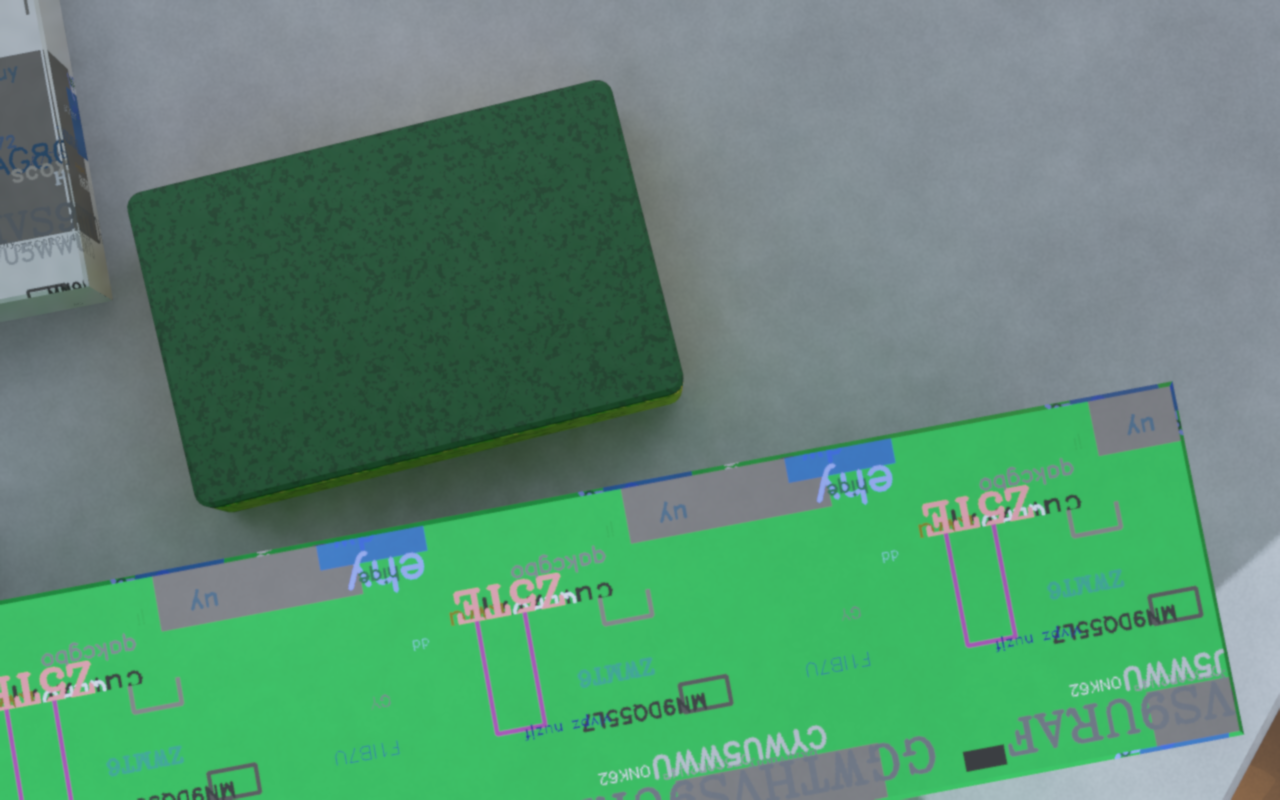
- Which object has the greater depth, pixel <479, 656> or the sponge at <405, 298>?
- The sponge at <405, 298>
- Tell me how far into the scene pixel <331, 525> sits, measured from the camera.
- 59.7 cm
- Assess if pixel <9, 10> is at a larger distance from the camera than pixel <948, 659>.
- Yes
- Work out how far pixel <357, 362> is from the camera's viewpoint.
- 56.8 cm
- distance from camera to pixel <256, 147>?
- 60.4 cm
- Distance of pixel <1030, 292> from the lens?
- 60.0 cm
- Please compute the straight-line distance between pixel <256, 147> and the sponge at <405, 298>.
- 6.0 cm
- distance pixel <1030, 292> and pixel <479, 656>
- 21.1 cm
